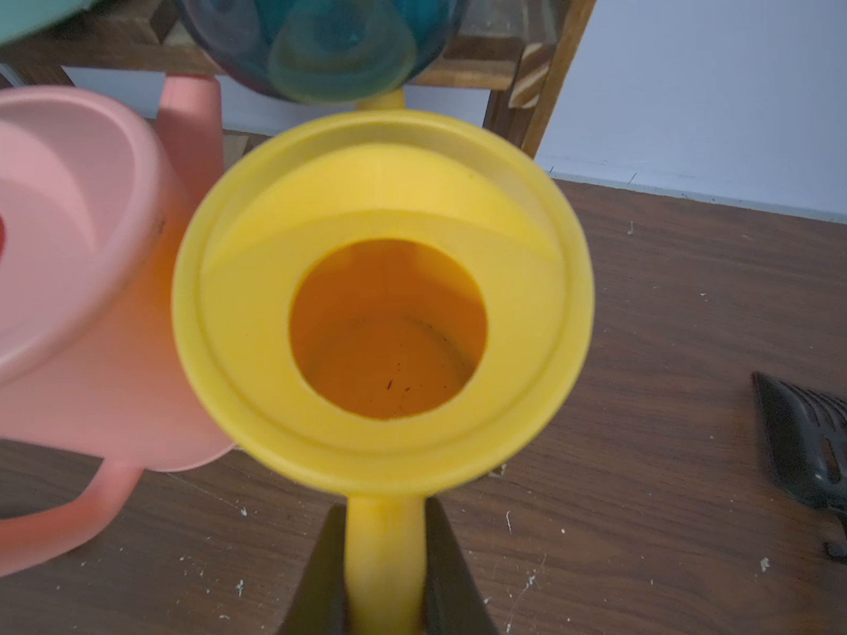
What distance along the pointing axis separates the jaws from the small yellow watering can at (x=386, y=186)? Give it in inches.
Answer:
approximately 1.2 inches
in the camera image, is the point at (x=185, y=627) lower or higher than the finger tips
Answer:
lower
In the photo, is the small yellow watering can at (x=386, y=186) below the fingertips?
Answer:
no
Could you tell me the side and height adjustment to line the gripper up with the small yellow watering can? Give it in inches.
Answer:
right 0.1 inches; up 3.0 inches
